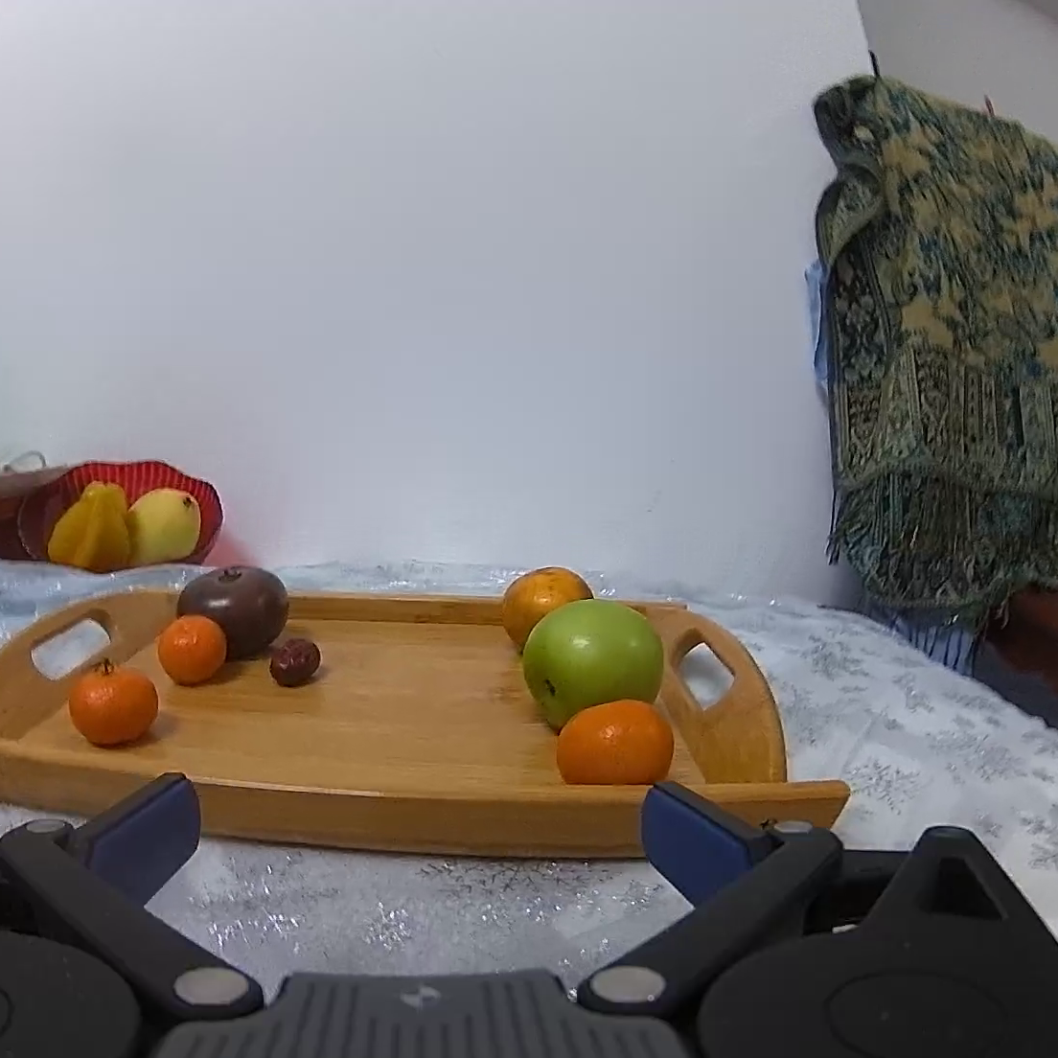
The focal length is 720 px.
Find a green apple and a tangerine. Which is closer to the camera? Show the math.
Green apple: at (587, 653), depth ~ 27.6 cm
Tangerine: at (609, 744), depth ~ 23.3 cm
Comparison: 23.3 < 27.6
Closer: tangerine
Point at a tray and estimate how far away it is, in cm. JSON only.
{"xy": [418, 740], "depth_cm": 30.0}
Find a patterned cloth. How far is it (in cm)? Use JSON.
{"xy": [998, 411], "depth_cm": 59.1}
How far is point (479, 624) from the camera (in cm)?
45.8
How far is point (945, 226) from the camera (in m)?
0.56
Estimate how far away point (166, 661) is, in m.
0.35
